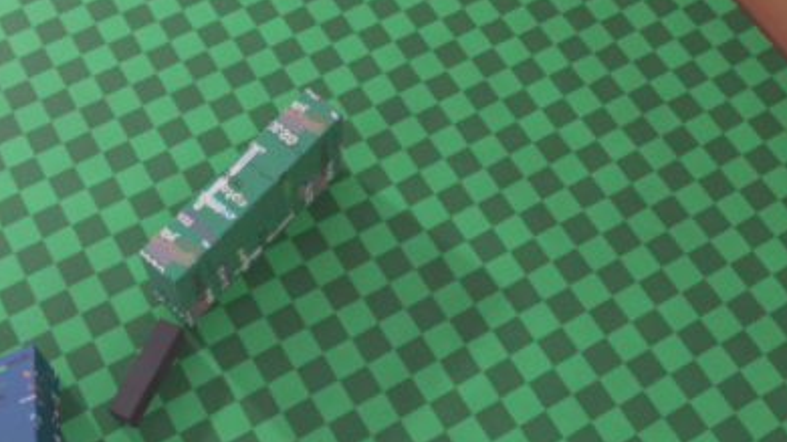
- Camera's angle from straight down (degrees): 26
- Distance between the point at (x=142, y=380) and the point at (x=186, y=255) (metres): 0.082
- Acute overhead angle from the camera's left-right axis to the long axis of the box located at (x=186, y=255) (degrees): 51
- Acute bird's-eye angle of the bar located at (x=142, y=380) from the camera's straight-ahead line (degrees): 19
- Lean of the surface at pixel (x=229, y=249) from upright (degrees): 0
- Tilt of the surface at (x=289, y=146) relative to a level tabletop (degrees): 1
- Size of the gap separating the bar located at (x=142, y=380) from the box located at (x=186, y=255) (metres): 0.009
